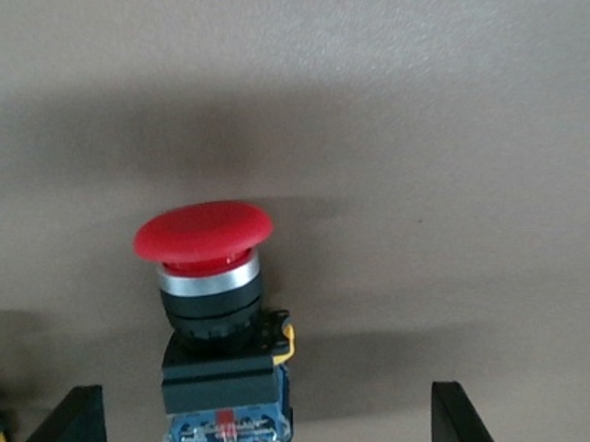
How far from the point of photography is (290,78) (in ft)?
0.548

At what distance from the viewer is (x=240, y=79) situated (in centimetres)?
16.7

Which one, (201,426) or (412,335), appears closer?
(201,426)

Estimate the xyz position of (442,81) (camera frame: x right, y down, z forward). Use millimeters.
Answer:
(45, -43, 167)

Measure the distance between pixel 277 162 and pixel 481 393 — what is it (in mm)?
108

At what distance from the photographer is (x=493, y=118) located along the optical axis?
0.170 meters

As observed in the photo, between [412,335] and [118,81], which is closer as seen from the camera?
[118,81]

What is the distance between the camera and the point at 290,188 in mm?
177

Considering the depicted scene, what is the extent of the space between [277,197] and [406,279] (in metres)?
0.051

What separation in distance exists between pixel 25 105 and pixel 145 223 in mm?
51

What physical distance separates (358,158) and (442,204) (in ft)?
0.103

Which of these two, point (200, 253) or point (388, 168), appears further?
point (388, 168)

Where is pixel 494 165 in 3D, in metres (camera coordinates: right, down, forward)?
(0.063, -0.018, 0.174)

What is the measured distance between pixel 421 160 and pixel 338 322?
61mm

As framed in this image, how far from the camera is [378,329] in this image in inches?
7.47

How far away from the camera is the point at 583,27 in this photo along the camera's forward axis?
163 millimetres

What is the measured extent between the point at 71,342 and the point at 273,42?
0.120 meters

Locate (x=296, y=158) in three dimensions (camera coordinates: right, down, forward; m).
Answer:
(0.000, -0.020, 0.174)

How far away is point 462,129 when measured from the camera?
17.1 cm

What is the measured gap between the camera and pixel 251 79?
0.549 feet

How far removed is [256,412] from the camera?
167 mm
